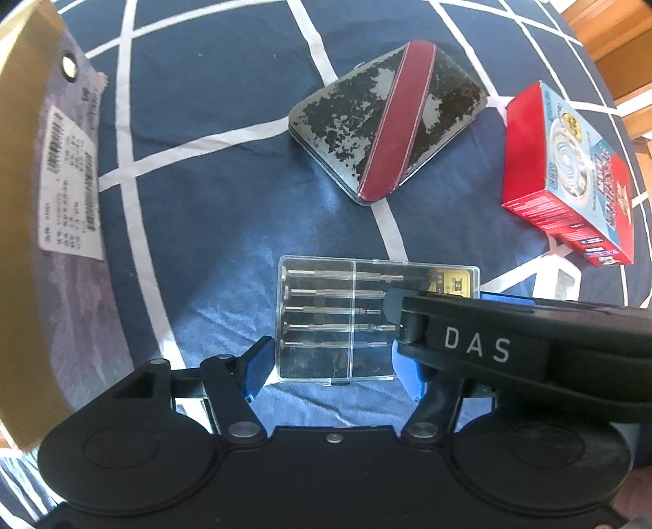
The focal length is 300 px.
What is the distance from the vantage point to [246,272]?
172mm

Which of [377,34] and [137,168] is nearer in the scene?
[137,168]

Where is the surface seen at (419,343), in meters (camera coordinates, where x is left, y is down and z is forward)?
(-0.027, 0.024, 0.092)

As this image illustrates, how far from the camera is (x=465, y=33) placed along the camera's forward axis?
0.220 m

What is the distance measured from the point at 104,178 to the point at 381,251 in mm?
194

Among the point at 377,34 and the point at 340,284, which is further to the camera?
the point at 377,34

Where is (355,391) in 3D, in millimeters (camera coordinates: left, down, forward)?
(-14, 78, 179)

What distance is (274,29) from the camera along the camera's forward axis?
0.183 metres

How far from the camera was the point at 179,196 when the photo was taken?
0.545 ft

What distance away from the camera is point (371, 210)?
7.35 inches

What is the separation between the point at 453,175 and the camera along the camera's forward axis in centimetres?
20.0

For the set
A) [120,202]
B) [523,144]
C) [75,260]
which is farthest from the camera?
[523,144]

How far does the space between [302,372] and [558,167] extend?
0.216 metres

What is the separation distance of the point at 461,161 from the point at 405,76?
0.075m

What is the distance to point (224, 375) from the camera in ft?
0.292

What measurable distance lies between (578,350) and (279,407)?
0.539ft

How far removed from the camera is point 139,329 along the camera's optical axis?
0.157 m

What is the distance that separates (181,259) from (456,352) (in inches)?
6.10

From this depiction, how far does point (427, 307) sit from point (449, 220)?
4.99 inches

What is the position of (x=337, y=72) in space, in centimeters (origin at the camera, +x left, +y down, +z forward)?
(-0.3, -14.4, 18.9)

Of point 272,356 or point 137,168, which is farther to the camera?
point 137,168

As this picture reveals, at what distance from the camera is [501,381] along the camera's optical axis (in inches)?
2.51

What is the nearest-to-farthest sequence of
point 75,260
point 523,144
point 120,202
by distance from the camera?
point 75,260
point 120,202
point 523,144
